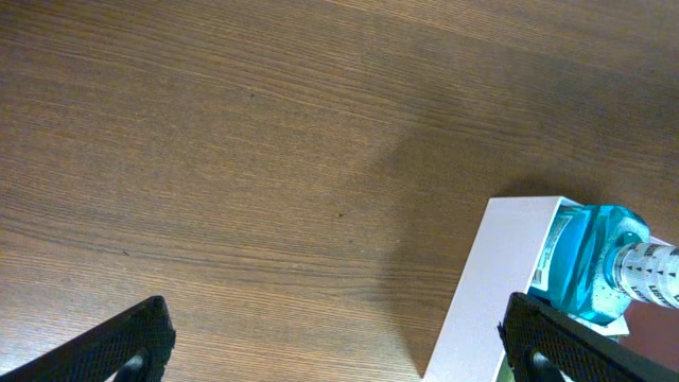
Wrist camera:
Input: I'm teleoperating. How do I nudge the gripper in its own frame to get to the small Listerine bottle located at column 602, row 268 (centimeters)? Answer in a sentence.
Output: The gripper should go 15.9 cm right, 6.1 cm down and 9.5 cm forward.
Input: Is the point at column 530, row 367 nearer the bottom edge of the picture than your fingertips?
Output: Yes.
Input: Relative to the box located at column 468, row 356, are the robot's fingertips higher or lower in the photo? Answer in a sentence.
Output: The robot's fingertips are higher in the photo.
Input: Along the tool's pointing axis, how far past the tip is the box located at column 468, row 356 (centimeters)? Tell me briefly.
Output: 12.5 cm ahead.
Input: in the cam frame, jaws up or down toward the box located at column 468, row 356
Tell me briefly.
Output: Move down in the image.
